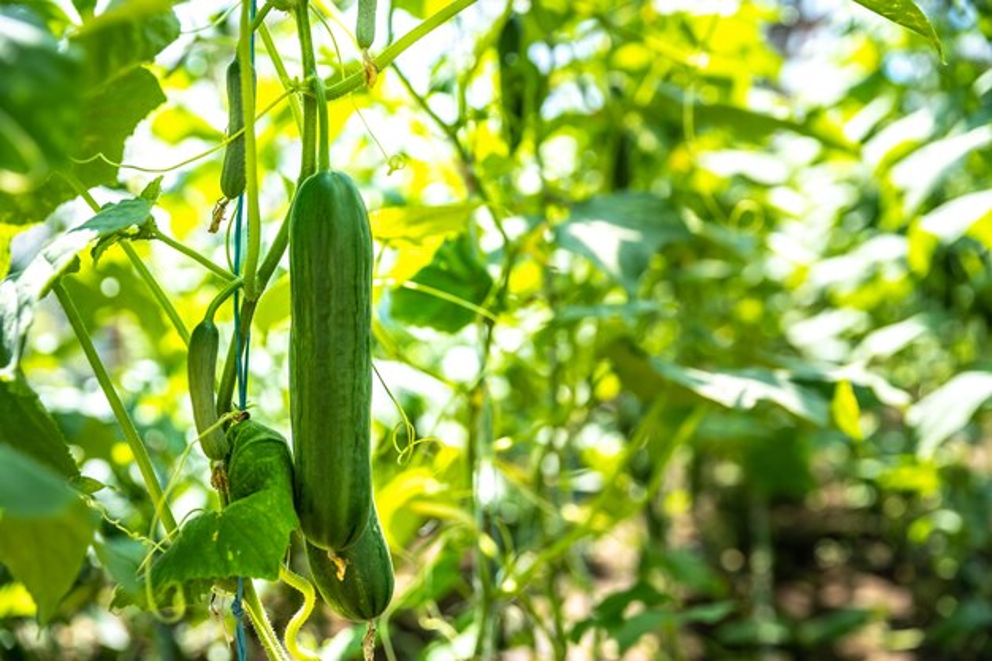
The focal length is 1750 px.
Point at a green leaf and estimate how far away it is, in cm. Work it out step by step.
Location: (717, 384)
Edge pixels: (606, 354), (826, 406)
Size in the image = sqrt((826 - 606)**2 + (406 - 354)**2) = 226 px
True size ~ 15.9 cm
Depth = focal length * true size / size in the image = 1750 * 15.9 / 226 = 123.1 cm
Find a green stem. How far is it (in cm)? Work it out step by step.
Location: (119, 409)
Edge pixels: (59, 282), (173, 530)
Size in the image = sqrt((173 - 59)**2 + (530 - 282)**2) = 273 px
True size ~ 13.0 cm
Depth = focal length * true size / size in the image = 1750 * 13.0 / 273 = 83.3 cm
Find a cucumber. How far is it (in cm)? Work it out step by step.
Location: (331, 359)
Edge pixels: (328, 171), (335, 549)
Size in the image = sqrt((335 - 328)**2 + (549 - 171)**2) = 378 px
True size ~ 16.6 cm
Depth = focal length * true size / size in the image = 1750 * 16.6 / 378 = 76.9 cm
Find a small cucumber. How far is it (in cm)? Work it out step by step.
Location: (238, 143)
Edge pixels: (232, 198), (235, 57)
Size in the image = sqrt((235 - 232)**2 + (198 - 57)**2) = 141 px
True size ~ 6.7 cm
Depth = focal length * true size / size in the image = 1750 * 6.7 / 141 = 83.2 cm
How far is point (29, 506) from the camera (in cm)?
57.5
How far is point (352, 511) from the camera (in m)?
0.765
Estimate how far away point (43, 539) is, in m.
0.727
